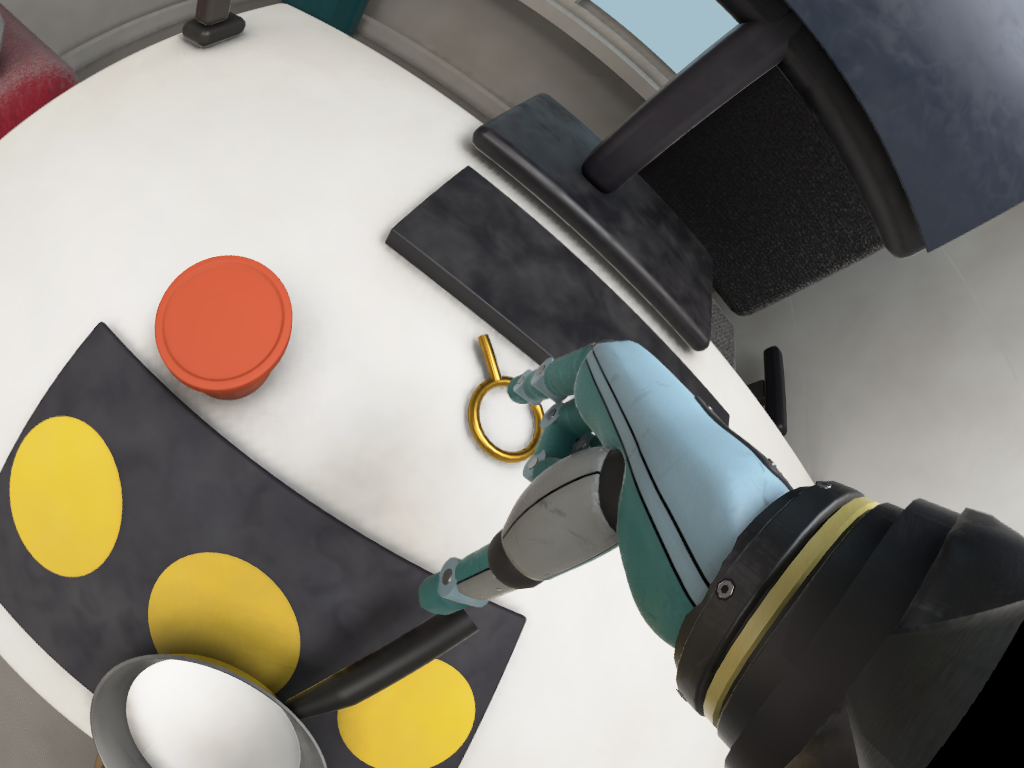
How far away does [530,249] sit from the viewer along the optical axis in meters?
0.402

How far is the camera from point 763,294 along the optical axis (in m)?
1.059

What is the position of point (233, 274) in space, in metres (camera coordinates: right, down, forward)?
(-0.174, -0.068, 0.199)

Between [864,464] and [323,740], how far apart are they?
3.725 ft

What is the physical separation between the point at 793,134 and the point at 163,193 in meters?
1.185

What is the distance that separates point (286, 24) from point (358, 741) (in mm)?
826

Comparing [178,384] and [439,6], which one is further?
[439,6]

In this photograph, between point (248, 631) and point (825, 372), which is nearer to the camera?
point (248, 631)

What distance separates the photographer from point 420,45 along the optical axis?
62.83 inches

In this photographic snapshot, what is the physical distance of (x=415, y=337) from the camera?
32.2cm

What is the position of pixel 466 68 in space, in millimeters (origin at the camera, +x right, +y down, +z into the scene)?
(-245, -1700, 1658)

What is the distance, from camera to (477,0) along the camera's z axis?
1.317 metres

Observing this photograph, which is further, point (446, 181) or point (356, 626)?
point (446, 181)

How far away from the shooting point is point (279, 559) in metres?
0.203

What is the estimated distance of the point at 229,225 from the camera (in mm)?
254

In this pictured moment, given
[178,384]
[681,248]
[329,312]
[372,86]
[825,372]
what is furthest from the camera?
[825,372]

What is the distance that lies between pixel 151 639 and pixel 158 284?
24.9 centimetres

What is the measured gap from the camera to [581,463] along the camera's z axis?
100 mm

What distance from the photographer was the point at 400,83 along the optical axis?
0.420 meters

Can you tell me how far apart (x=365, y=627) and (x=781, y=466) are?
0.785m

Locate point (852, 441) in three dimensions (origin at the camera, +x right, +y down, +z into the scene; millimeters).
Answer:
(891, 151, 763)

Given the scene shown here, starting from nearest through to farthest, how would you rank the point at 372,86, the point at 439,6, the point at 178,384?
the point at 178,384 < the point at 372,86 < the point at 439,6

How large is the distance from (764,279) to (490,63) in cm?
172.0
